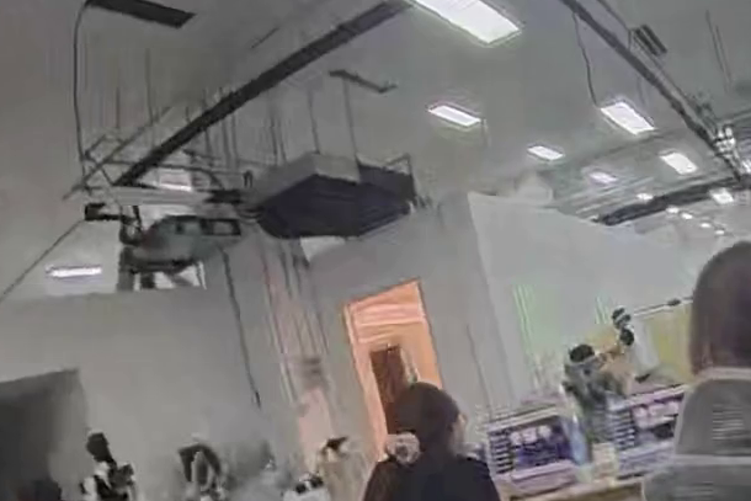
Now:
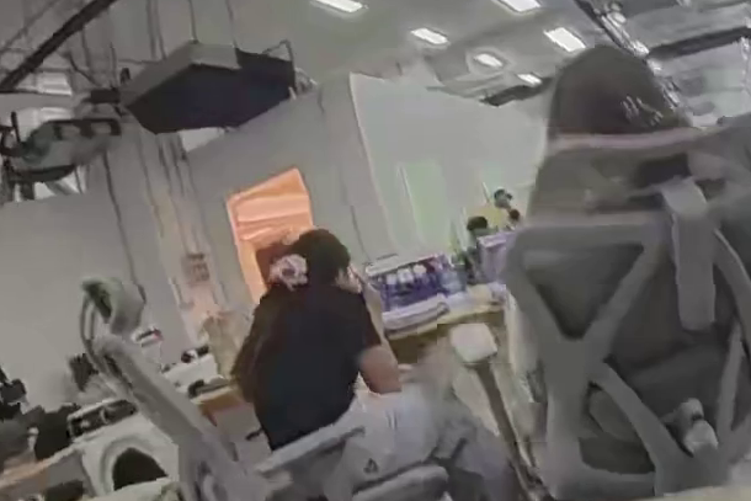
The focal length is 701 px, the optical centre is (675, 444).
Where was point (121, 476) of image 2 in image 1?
out of view
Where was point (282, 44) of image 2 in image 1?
[402, 159]
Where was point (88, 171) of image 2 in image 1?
[207, 266]
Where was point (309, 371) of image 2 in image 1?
out of view
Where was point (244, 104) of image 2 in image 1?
[364, 214]
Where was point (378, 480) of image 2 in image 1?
out of view
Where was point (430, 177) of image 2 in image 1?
[547, 298]
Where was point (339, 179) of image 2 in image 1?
[457, 295]
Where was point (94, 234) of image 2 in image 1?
[211, 328]
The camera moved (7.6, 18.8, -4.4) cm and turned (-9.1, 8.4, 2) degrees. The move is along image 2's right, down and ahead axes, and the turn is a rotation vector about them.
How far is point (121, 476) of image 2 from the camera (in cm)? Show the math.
In image 1: out of view, so can't triangulate
Depth ≈ 216.7 cm
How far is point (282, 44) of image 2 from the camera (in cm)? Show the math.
In image 1: (402, 159)
Lens distortion: too large to triangulate
Depth ≈ 585.3 cm
